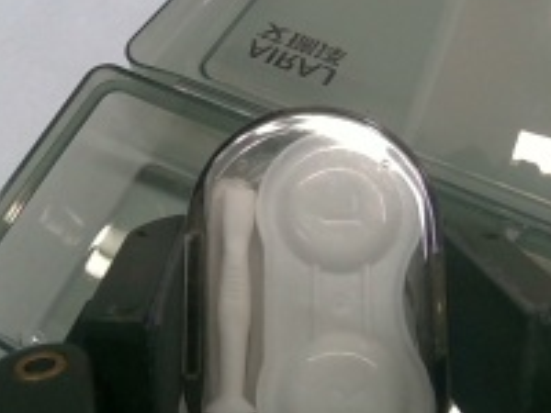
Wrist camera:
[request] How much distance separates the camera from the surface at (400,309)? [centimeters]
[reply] 8 cm
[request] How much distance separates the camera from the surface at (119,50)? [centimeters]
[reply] 19 cm
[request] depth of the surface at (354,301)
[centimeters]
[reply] 8 cm
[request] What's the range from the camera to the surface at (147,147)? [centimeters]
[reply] 17 cm
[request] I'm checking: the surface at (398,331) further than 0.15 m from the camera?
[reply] no
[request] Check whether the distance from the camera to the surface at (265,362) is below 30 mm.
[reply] no
